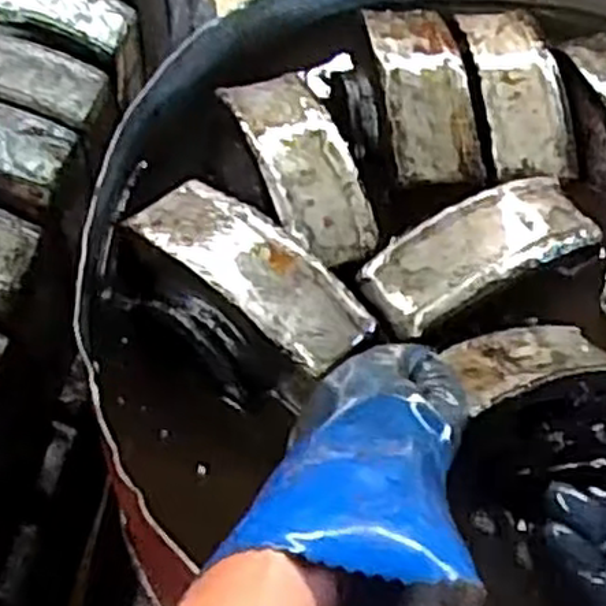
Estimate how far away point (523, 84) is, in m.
0.640
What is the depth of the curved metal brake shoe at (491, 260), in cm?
57.3
